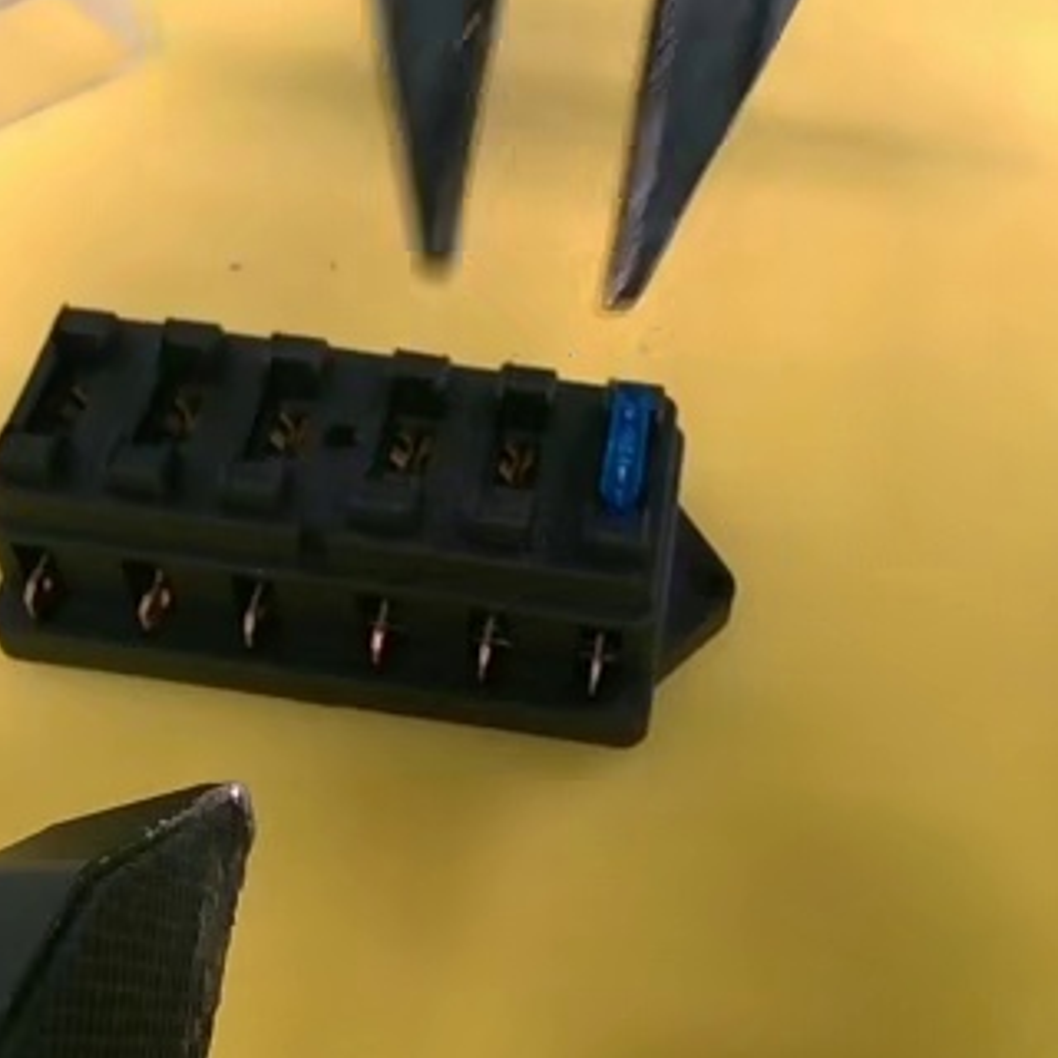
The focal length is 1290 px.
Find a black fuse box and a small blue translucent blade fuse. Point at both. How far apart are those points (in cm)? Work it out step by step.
Black fuse box: pixel (279, 514), depth ≈ 17.0 cm
Small blue translucent blade fuse: pixel (623, 477), depth ≈ 17.0 cm
Offset across the image ≈ 4.6 cm
Depth offset = 17.0 - 17.0 = 0.0 cm
Distance = √(offset across the image² + depth offset²) = √(4.6² + 0.0²) = 4.6 cm
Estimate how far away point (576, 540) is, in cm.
17.0
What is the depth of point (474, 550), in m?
0.17
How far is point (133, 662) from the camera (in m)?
0.18
